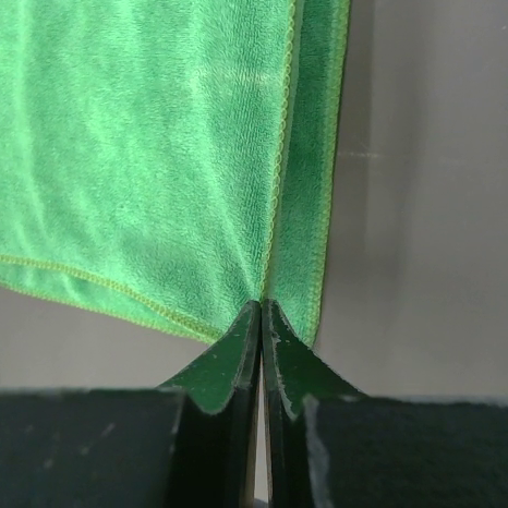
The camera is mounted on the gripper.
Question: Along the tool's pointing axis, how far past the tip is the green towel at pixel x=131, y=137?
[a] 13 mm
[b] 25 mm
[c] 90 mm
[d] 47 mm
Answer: [c] 90 mm

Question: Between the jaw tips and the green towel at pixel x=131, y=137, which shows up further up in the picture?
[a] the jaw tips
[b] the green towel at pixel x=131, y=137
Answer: [b] the green towel at pixel x=131, y=137

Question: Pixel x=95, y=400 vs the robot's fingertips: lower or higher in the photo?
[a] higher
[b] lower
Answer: [b] lower

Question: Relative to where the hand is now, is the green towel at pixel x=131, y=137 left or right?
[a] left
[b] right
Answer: [a] left

